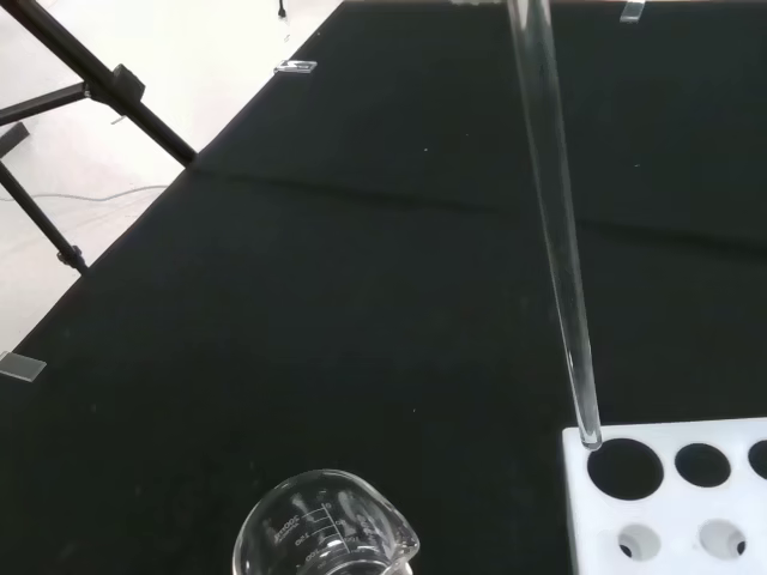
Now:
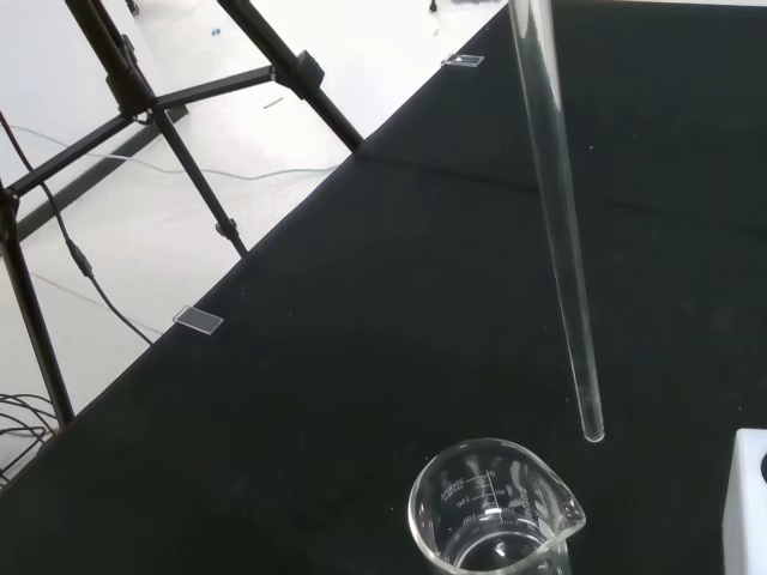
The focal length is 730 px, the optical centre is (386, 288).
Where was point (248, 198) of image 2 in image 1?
[99, 220]
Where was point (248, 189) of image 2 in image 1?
[99, 211]
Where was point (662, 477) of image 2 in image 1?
[506, 479]
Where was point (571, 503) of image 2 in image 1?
[405, 528]
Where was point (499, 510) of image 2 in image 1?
[341, 541]
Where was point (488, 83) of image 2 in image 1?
[323, 89]
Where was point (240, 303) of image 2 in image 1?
[64, 343]
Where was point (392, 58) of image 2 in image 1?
[244, 65]
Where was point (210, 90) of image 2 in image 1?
[21, 111]
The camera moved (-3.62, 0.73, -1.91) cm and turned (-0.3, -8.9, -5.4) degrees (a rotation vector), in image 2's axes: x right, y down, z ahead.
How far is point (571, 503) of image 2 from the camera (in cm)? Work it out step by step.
In image 1: (405, 528)
Lens distortion: small
Without the rotation = (405, 528) rotated by (0.3, 8.9, 5.4) degrees = (497, 533)
Parallax in x = 497 - 571 = -74 px
Pixels from centre = 497 - 386 = 111 px
Depth = (focal length · move right - pixels from centre · move ahead) / parallax = (730 · (-3.62) - 111 · (-1.91)) / (-74) = (-2642.6 - (-212.01)) / (-74) = -2430.59 / (-74) = 32.8 cm
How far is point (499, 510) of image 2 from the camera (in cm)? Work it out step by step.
In image 1: (341, 541)
Lens distortion: small
Without the rotation = (341, 541) rotated by (0.3, 8.9, 5.4) degrees = (431, 537)
Parallax in x = 431 - 499 = -68 px
Pixels from centre = 431 - 386 = 45 px
Depth = (focal length · move right - pixels from centre · move ahead) / parallax = (730 · (-3.62) - 45 · (-1.91)) / (-68) = (-2642.6 - (-85.95)) / (-68) = -2556.65 / (-68) = 37.6 cm
